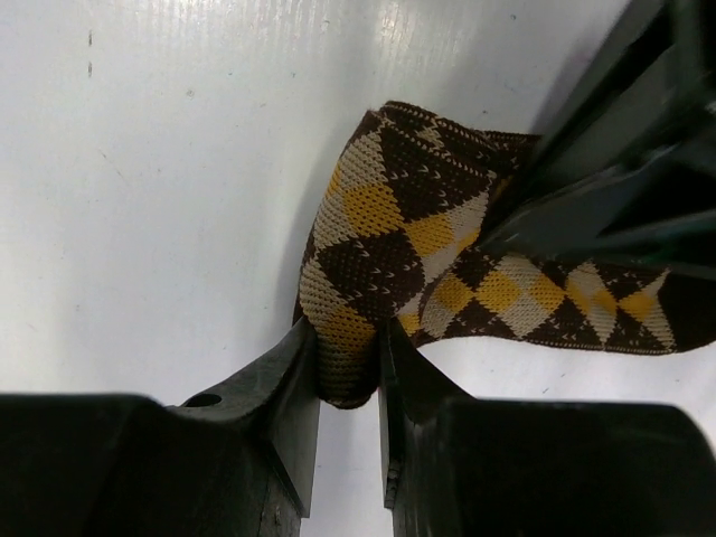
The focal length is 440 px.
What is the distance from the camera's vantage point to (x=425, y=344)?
0.162 meters

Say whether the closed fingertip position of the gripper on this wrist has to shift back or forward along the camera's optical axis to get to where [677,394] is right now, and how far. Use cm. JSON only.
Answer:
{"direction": "forward", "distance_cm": 6.1}

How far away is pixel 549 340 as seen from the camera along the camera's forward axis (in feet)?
0.537

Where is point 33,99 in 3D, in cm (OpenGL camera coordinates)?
(-9.6, 4.8, -12.5)

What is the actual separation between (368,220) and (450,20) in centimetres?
7.0

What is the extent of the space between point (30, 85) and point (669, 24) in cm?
16.3

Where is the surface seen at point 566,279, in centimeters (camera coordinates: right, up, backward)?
(7.2, -0.5, -15.9)

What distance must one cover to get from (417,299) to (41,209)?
0.120 meters

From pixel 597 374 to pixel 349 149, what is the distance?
155 mm

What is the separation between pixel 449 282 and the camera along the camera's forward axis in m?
0.151

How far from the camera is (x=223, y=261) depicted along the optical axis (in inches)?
5.94

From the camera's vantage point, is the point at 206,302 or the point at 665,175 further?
the point at 206,302

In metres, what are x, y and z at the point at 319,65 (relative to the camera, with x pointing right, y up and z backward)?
(-0.015, 0.061, -0.134)

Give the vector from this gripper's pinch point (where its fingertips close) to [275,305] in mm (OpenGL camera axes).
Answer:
(-28, 4, -11)

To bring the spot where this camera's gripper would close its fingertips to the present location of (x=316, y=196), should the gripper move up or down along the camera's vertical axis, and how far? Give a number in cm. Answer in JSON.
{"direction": "up", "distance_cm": 4.2}

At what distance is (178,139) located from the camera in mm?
135

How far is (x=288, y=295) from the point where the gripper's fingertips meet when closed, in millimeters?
27

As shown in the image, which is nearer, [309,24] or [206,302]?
[309,24]

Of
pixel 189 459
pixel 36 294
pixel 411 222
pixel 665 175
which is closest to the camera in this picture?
pixel 189 459

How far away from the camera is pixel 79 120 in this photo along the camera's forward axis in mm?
129

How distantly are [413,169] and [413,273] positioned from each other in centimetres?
2.9

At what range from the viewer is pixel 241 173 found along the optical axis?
14.2cm

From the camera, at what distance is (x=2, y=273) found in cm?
14.1

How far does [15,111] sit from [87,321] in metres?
0.069

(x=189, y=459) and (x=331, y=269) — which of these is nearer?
(x=189, y=459)

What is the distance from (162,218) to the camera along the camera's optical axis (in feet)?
0.468

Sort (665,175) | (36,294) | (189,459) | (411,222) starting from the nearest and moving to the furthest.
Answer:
(189,459) → (665,175) → (411,222) → (36,294)
